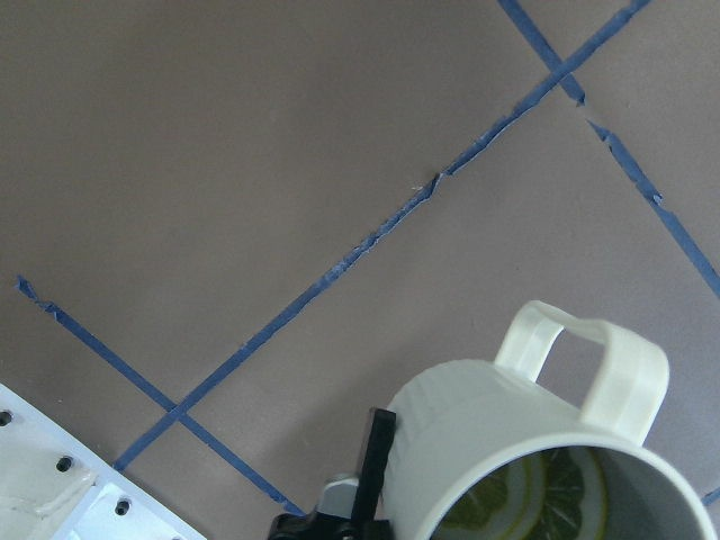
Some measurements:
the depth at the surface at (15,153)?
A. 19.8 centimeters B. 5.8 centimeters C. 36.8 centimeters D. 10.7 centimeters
C
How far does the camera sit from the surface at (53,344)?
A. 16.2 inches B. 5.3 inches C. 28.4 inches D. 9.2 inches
A
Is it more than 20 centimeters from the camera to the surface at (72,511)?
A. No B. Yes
B
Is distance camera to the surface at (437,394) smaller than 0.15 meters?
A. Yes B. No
B
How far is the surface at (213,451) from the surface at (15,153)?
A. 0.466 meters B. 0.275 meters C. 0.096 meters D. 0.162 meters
B
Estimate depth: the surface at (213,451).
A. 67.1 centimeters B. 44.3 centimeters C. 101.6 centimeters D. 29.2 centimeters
B
